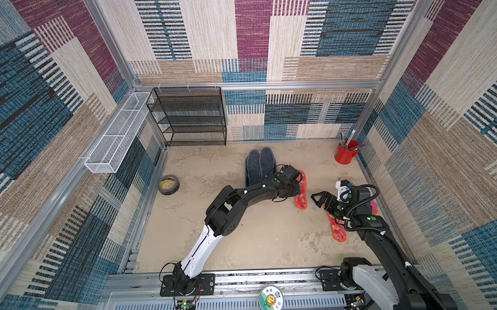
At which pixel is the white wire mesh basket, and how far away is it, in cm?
(109, 152), 73.0 cm
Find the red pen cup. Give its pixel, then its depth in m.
(347, 150), 1.044 m
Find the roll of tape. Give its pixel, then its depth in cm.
(168, 184), 104.2 cm
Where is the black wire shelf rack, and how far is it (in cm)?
(184, 114), 110.5 cm
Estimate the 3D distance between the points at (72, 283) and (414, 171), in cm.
128.7
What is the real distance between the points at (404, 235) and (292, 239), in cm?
49.8
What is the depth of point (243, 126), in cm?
119.4
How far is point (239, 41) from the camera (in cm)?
81.5
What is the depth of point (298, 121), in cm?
116.7
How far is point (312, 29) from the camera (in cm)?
78.5
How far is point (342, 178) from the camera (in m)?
1.060
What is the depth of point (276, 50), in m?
0.842
